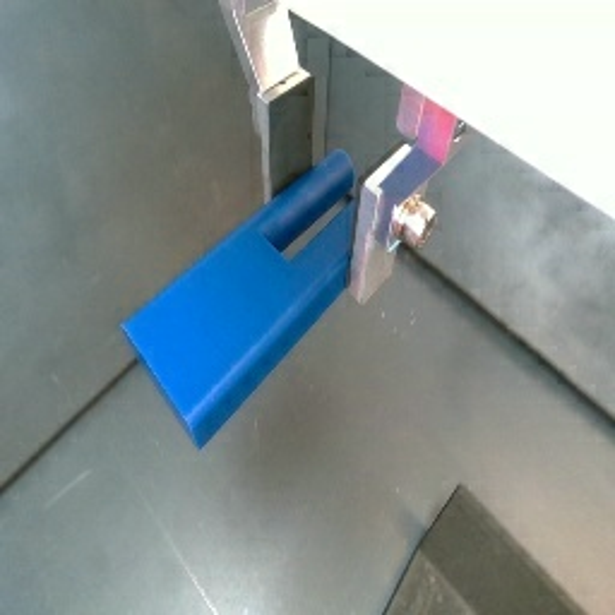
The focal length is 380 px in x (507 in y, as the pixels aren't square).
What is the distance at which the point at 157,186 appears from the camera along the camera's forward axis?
274 millimetres

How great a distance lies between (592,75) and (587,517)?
0.268 m

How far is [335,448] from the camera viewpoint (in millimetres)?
259

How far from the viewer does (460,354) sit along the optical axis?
0.960 ft

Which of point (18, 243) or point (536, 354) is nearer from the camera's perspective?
point (18, 243)

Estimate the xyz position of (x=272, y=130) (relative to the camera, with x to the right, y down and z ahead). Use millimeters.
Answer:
(-10, -48, 133)

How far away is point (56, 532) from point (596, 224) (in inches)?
15.47

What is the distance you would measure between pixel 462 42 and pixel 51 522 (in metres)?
0.284

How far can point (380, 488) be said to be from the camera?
248mm

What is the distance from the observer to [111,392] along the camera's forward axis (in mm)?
271

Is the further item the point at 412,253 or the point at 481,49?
the point at 412,253

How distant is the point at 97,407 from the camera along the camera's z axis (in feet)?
0.871

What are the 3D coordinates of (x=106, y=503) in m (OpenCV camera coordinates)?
(-0.124, 0.093, 0.239)

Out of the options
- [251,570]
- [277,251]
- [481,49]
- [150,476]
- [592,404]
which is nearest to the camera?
[481,49]

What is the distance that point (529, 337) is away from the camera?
285 millimetres

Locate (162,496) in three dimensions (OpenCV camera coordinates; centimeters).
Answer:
(-8.9, 9.0, 24.2)

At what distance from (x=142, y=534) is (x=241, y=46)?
21.6cm

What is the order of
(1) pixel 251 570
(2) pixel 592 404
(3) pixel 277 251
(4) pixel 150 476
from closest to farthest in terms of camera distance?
(3) pixel 277 251 → (1) pixel 251 570 → (4) pixel 150 476 → (2) pixel 592 404

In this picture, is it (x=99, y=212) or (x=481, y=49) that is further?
(x=99, y=212)

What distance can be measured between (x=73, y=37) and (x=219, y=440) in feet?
0.723

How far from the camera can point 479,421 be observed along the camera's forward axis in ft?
0.885

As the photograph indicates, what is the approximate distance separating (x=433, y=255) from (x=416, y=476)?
5.46 inches

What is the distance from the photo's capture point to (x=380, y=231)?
11.4 cm
